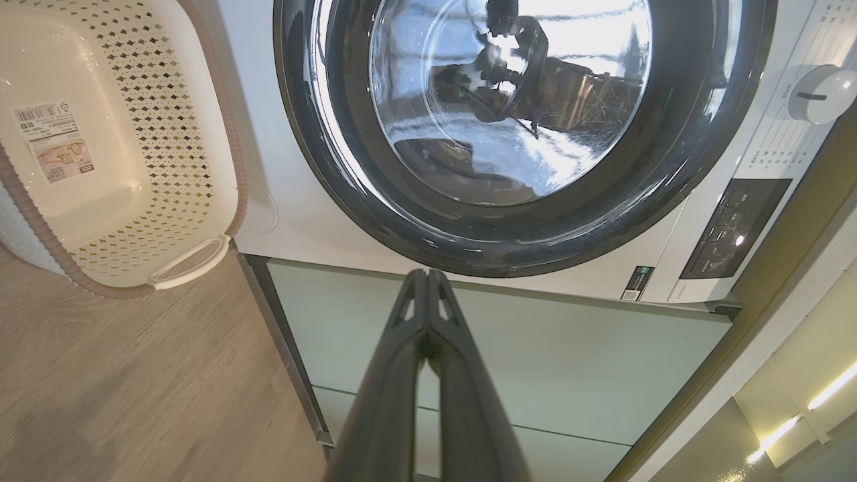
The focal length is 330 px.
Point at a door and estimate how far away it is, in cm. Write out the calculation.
Position in the image: (670, 167)
Edge pixels: (296, 138), (732, 138)
Size in the image = 732 - 296 = 436 px
Real size ≈ 45.7 cm
Depth = focal length · real size / size in the image = 330 · 45.7 / 436 = 34.6 cm
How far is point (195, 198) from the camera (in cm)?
42.9
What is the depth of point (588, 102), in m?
0.359
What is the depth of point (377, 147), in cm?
40.5
